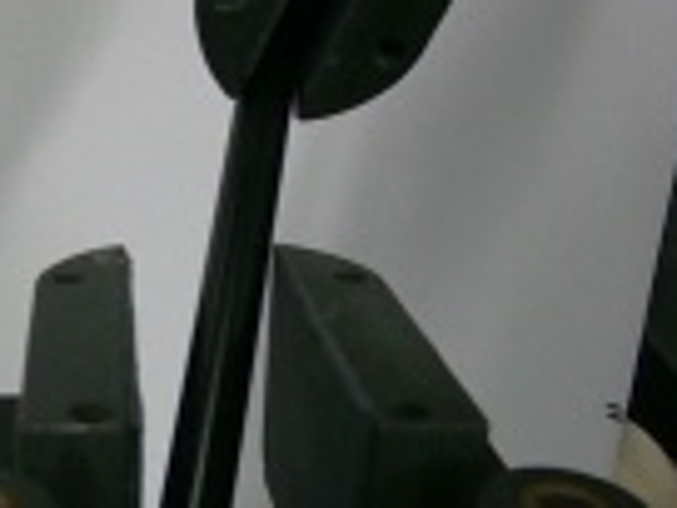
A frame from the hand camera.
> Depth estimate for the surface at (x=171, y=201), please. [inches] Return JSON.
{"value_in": 7}
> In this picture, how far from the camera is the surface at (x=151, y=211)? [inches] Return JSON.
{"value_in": 7}
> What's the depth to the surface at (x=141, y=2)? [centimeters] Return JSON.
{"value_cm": 20}
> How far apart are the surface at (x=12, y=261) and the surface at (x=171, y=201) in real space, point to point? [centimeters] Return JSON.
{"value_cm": 3}
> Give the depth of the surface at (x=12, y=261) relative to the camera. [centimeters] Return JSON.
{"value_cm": 17}
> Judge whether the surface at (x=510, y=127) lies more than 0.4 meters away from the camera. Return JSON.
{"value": false}
